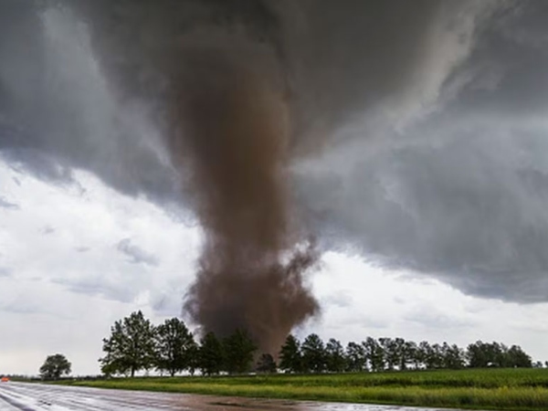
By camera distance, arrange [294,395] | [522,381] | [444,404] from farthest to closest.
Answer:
1. [522,381]
2. [294,395]
3. [444,404]

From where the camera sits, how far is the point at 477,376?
6011cm

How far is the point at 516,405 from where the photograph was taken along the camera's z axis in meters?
23.6

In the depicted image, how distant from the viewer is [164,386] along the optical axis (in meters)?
57.2

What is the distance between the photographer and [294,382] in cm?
6551

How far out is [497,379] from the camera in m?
52.3

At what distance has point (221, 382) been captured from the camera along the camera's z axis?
70.8m

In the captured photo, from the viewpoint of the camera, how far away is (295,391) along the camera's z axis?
3977cm

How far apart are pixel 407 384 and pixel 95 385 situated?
48100mm

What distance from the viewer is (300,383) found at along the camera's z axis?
62.7 metres

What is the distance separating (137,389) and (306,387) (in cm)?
2062

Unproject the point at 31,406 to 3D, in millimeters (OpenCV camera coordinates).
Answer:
(-14209, 11879, 27741)

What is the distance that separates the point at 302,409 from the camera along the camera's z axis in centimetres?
2229

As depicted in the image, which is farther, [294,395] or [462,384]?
[462,384]

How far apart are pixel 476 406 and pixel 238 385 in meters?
37.3

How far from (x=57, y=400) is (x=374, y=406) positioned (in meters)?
23.2

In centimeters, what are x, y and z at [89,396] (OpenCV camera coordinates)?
(-1476, 1538, 3765)

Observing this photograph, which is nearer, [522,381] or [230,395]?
[230,395]

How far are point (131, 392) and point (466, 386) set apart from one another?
34073mm

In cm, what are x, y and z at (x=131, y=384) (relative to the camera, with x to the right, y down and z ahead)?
(-2083, 2654, 6901)

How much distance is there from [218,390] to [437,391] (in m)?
22.1

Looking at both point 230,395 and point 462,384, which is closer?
point 230,395

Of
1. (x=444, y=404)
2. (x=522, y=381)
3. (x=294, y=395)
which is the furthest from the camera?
(x=522, y=381)
